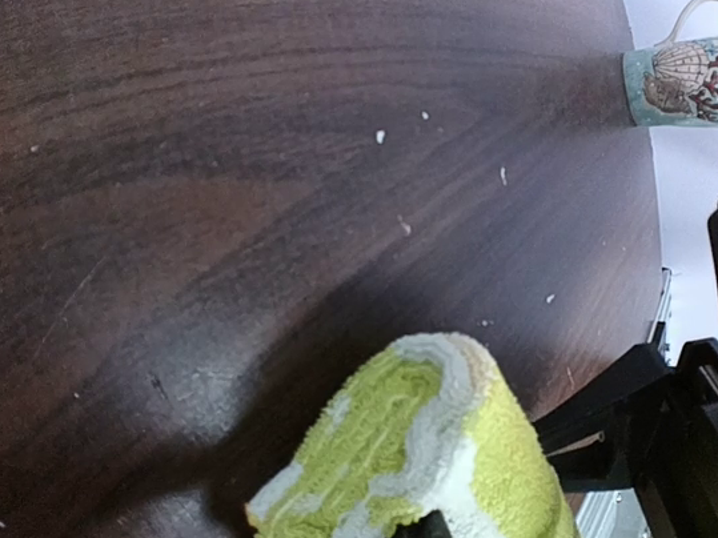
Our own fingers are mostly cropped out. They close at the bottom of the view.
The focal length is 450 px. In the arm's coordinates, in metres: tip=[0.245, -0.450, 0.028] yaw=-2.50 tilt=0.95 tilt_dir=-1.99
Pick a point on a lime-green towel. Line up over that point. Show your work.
Lime-green towel: at (425, 433)
Where the gripper would land: (348, 501)
Error right in the picture ≈ -0.006 m (measured in the arm's xy plane; from this camera angle, the point appears right of the landing spot)
Error up in the picture ≈ 0.027 m
Picture right, in the arm's axes = (cos(yaw), sin(yaw)) = (cos(-2.50), sin(-2.50)) = (-0.801, -0.598)
Picture up, in the arm's axes = (-sin(yaw), cos(yaw)) = (0.598, -0.801)
Move = error right × picture right + error up × picture up = -0.006 × (-0.801, -0.598) + 0.027 × (0.598, -0.801) = (0.021, -0.018) m
Target = tip + move = (0.245, -0.450) + (0.021, -0.018) = (0.266, -0.468) m
Length of the move = √(0.021² + (-0.018)²) = 0.028 m
Lined up before moving (within 0.02 m)? 0.028 ≥ 0.02, so no
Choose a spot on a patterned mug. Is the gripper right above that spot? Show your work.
Patterned mug: at (712, 80)
Where the gripper would land: (348, 501)
Error right in the picture ≈ 0.310 m
Error up in the picture ≈ 0.231 m
Picture right, in the arm's axes = (cos(yaw), sin(yaw)) = (cos(-2.50), sin(-2.50)) = (-0.801, -0.598)
Picture up, in the arm's axes = (-sin(yaw), cos(yaw)) = (0.598, -0.801)
Move = error right × picture right + error up × picture up = 0.310 × (-0.801, -0.598) + 0.231 × (0.598, -0.801) = (-0.110, -0.370) m
Target = tip + move = (0.245, -0.450) + (-0.110, -0.370) = (0.135, -0.820) m
Length of the move = √((-0.110)² + (-0.370)²) = 0.386 m
Lined up (within 0.02 m)? 0.386 ≥ 0.02, so no
